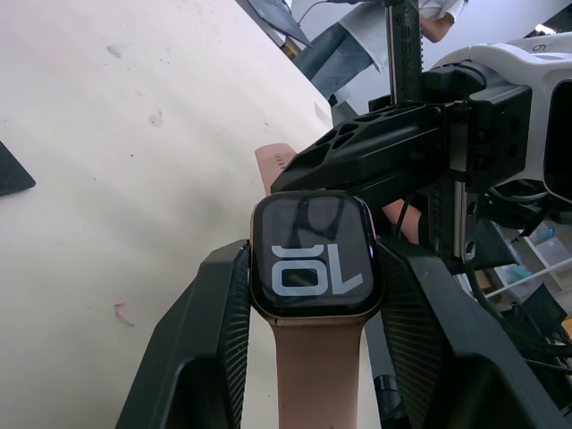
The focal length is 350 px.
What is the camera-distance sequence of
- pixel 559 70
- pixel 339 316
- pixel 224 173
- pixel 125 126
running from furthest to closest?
pixel 224 173, pixel 125 126, pixel 559 70, pixel 339 316

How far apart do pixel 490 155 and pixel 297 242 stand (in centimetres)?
7.8

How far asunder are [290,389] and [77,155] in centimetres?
14.1

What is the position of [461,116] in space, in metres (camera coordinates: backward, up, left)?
(-0.122, 0.035, -0.062)

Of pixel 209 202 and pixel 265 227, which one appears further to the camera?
pixel 209 202

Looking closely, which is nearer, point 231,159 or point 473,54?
point 473,54

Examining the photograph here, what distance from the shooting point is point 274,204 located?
0.099 metres

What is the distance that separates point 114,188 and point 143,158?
0.033 metres

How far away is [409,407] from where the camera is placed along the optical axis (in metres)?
0.075

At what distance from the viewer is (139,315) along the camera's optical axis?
14.0cm

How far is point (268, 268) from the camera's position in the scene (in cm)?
8.8

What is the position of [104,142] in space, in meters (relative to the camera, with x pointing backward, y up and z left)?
(-0.180, 0.037, 0.091)

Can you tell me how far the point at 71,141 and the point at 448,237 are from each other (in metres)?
0.172

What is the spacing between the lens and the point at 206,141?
253 millimetres

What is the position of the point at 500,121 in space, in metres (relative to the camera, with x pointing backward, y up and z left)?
(-0.117, 0.032, -0.073)

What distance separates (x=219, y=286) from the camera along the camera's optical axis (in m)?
0.074

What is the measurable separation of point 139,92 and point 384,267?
204 millimetres

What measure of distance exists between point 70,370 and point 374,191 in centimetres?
11.3

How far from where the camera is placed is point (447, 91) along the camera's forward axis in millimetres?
131

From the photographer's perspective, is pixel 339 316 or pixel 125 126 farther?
pixel 125 126

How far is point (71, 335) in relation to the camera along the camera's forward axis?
0.118 metres

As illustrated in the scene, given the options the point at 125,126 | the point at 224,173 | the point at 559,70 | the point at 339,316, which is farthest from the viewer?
the point at 224,173

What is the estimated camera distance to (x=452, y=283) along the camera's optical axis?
70 mm
